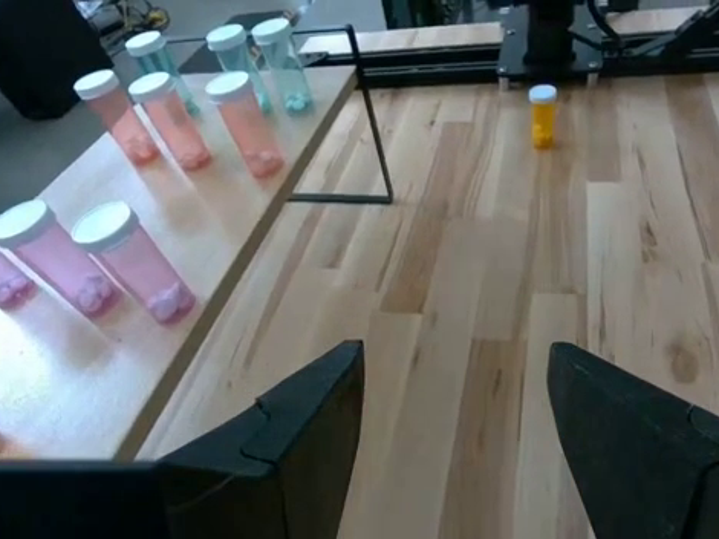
What is the real-world size of the bottles at x=129, y=261 at its longest? [cm]
6.3
Is the lone orange bottle at x=540, y=114 farther from the camera than the bottles at x=129, y=261, or is it the other way around?
lone orange bottle
Tell me how wide the bottles at x=129, y=261 is. [cm]
2.3
